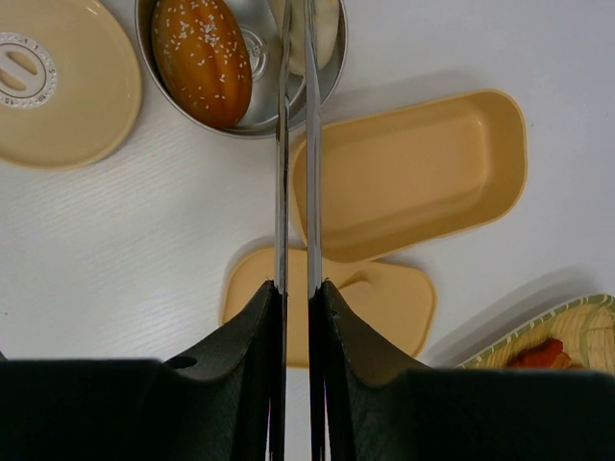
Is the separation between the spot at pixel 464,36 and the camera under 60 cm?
Yes.
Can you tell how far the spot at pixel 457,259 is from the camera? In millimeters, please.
346
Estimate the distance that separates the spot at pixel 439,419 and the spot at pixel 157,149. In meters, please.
0.267
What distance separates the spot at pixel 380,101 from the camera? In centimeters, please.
29.3
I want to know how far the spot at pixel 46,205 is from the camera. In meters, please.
0.250
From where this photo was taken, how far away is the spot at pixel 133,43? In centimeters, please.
24.2
